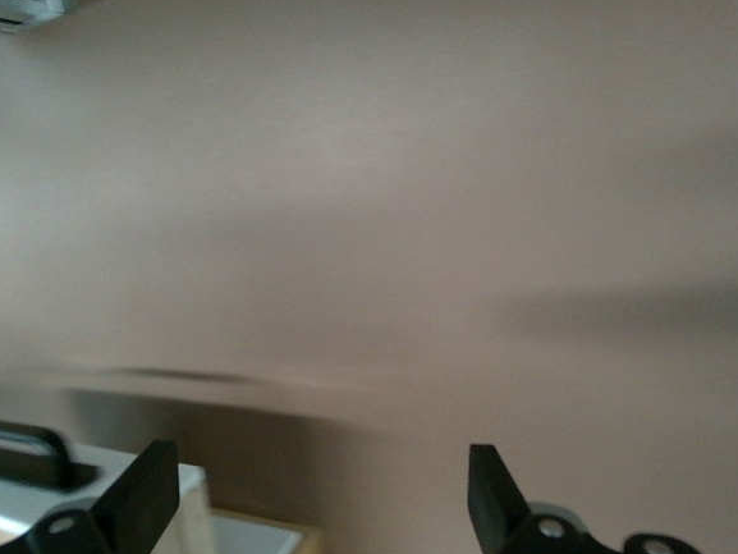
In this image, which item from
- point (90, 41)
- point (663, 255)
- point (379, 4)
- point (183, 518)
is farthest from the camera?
point (90, 41)

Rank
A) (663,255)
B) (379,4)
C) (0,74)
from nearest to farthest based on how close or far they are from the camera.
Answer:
(663,255), (379,4), (0,74)

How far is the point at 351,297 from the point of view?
0.376 metres

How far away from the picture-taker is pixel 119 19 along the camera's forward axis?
1.272 feet

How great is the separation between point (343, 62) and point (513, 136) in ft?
0.405

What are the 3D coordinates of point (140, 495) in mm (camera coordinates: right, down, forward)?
(-58, 55, 123)

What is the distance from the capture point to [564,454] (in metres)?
0.346

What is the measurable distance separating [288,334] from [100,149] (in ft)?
0.781

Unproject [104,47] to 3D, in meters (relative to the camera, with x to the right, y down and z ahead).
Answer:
(-0.219, -0.190, 0.401)

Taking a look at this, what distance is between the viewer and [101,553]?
0.096 metres

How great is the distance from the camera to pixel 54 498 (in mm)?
350

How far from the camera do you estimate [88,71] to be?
414 mm

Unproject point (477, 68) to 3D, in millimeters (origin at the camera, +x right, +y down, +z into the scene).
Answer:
(66, -127, 301)

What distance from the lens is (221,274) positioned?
41.7 centimetres

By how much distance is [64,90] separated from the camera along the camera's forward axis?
43.1cm

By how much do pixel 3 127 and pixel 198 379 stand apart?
31.5cm

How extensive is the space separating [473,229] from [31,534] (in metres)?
0.279

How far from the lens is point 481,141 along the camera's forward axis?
0.312m

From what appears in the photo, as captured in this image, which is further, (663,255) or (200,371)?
(200,371)

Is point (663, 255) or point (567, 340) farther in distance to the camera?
point (567, 340)

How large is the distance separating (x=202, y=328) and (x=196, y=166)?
0.143 meters

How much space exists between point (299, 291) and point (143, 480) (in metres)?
0.269
